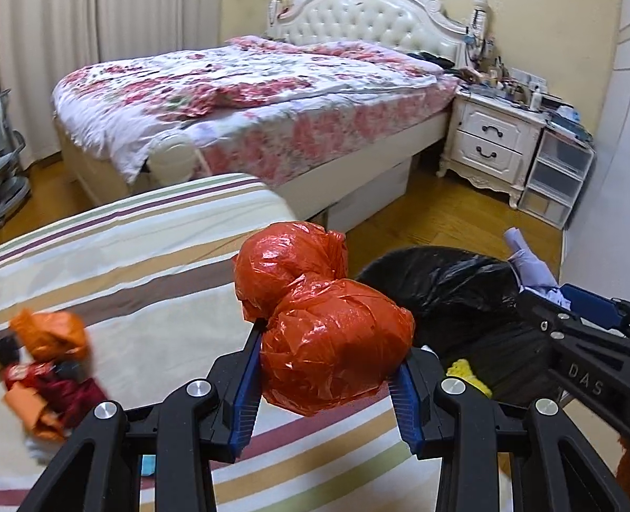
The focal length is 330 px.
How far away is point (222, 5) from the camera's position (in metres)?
2.43

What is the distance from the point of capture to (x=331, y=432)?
167mm

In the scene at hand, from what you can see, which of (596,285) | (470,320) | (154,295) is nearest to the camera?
(154,295)

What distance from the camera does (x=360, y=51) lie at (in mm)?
1624

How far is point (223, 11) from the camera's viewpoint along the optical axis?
2.48m

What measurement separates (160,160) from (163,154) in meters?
0.01

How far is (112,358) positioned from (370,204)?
130.6 centimetres

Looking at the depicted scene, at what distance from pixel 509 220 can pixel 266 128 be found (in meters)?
1.45

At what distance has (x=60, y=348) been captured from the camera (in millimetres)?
164

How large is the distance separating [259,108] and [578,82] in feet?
6.52

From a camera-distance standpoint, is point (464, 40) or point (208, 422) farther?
point (464, 40)

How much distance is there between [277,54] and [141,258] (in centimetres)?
196.8

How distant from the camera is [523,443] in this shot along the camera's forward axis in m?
0.06

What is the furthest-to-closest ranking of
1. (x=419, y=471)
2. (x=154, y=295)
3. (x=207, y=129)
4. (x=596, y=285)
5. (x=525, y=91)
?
1. (x=525, y=91)
2. (x=596, y=285)
3. (x=207, y=129)
4. (x=154, y=295)
5. (x=419, y=471)

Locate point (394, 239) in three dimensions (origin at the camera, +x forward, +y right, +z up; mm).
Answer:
(1357, 339, 70)

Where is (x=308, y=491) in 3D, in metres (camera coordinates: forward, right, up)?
(0.138, -0.004, -0.124)

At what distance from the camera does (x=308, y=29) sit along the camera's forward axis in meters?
2.20

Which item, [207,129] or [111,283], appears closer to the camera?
[111,283]

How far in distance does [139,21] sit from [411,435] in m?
3.14

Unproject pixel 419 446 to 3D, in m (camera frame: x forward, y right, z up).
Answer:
(0.064, 0.024, -0.045)

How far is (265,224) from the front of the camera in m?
0.32

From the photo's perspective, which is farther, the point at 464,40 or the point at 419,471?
the point at 464,40

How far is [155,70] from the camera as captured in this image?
1211 millimetres
